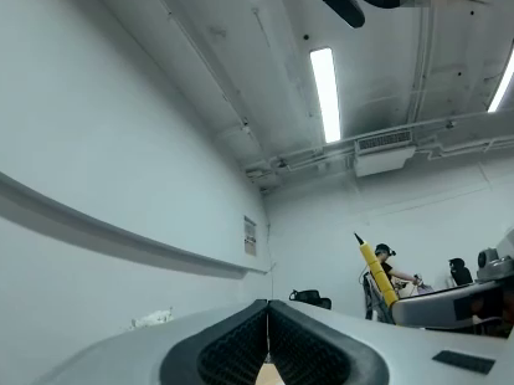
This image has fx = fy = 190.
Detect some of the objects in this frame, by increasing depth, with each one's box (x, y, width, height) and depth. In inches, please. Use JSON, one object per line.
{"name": "yellow tube", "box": [355, 233, 44, 75], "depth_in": 6.5}
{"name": "fluorescent ceiling light", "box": [310, 48, 31, 96], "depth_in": 52.4}
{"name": "black office chair", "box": [289, 289, 42, 20], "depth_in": 78.8}
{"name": "white air conditioner", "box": [354, 130, 62, 48], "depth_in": 97.6}

